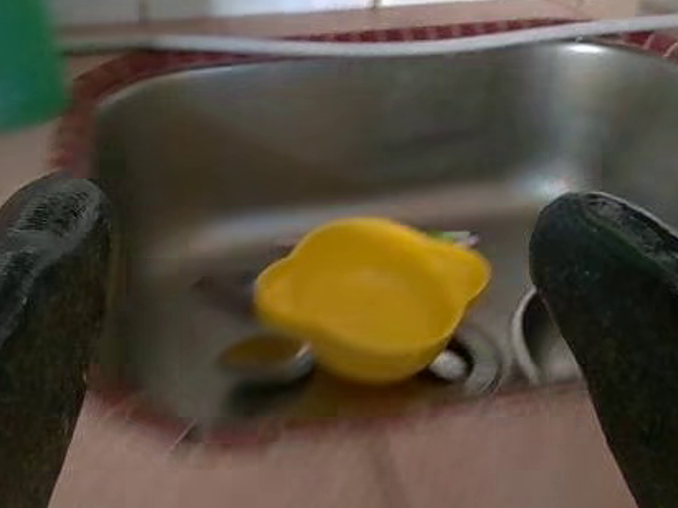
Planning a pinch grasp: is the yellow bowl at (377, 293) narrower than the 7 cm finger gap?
Nope.
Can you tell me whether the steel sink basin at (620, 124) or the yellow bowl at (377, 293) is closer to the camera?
The yellow bowl.
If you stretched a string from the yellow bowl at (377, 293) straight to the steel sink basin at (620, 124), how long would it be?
23.1 cm.
